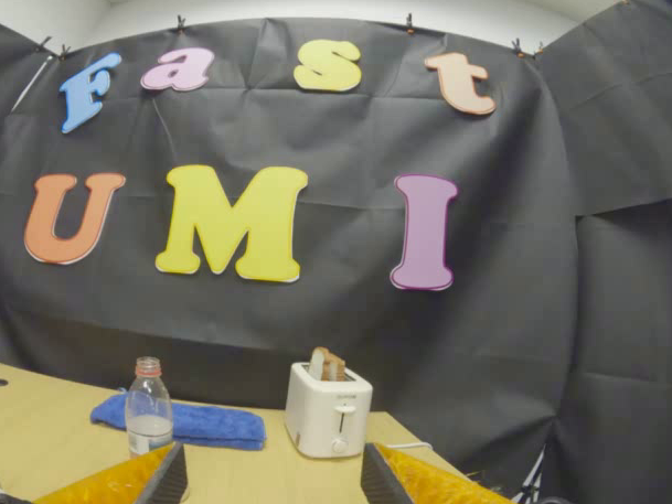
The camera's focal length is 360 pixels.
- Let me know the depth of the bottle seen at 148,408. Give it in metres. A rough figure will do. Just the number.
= 0.32
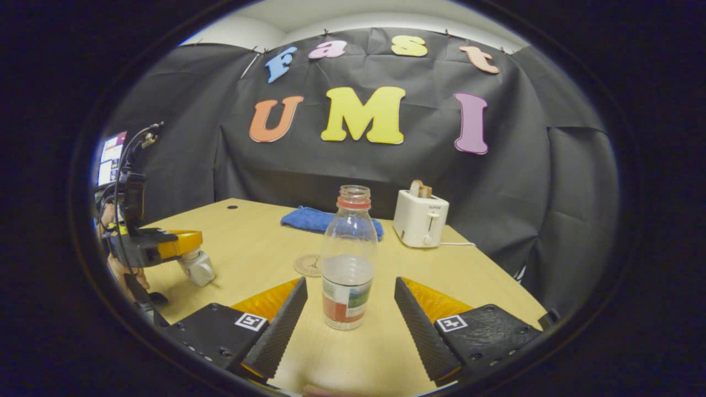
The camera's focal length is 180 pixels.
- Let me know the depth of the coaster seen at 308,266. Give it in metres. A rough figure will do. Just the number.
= 0.35
